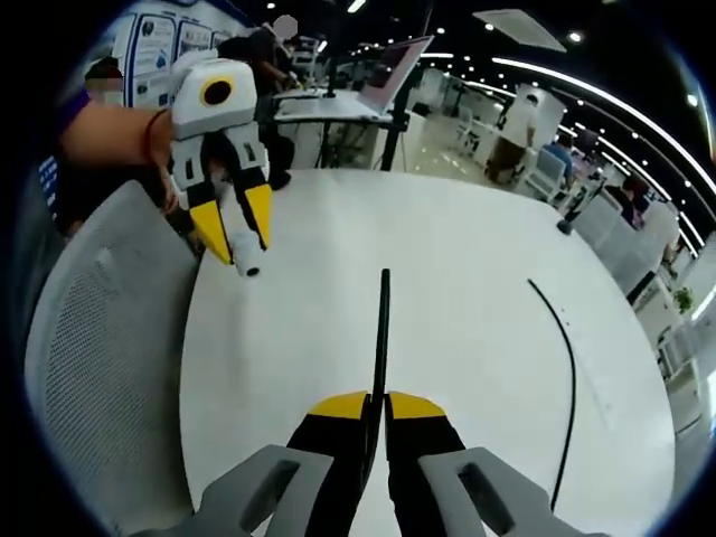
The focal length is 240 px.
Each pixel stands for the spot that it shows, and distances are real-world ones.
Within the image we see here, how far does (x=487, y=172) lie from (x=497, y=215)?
3.464 meters

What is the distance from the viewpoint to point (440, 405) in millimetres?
218

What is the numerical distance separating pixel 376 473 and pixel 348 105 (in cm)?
75.5

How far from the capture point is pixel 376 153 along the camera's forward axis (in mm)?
1810

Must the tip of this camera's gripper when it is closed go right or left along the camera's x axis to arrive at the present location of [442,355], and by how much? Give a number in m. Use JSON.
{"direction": "right", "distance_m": 0.083}

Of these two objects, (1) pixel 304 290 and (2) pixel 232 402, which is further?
(1) pixel 304 290

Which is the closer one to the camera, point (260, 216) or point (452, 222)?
point (260, 216)

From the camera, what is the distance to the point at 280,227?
1.174 feet

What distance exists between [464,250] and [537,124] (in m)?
3.649

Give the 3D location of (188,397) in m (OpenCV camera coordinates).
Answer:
(-0.183, 0.121, 0.168)

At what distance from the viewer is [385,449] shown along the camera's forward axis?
0.180 meters

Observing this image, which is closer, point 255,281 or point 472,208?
point 255,281

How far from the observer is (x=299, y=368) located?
8.71 inches

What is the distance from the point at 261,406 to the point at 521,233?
0.652 meters

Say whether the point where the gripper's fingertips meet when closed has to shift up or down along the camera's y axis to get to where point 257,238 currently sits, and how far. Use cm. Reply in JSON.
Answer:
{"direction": "up", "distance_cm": 8.8}

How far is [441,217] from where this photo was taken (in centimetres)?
46.7

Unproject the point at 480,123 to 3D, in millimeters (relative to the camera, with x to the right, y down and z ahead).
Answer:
(2058, -2853, 3309)

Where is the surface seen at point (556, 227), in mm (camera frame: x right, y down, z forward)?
(680, -186, 644)

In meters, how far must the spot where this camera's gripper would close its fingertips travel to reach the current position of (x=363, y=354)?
0.122

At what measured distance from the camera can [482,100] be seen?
12.827 feet

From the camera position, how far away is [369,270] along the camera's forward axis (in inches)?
12.96

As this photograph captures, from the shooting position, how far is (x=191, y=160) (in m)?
0.134

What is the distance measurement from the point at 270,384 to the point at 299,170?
1.563 ft

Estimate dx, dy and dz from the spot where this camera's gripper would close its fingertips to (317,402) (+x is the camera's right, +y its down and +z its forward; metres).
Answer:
(-0.053, 0.056, 0.077)

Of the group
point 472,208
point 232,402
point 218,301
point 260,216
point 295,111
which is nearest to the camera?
point 260,216

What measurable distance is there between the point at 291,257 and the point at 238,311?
0.108m

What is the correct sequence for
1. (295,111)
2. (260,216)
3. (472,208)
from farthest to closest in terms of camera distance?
(472,208) → (295,111) → (260,216)
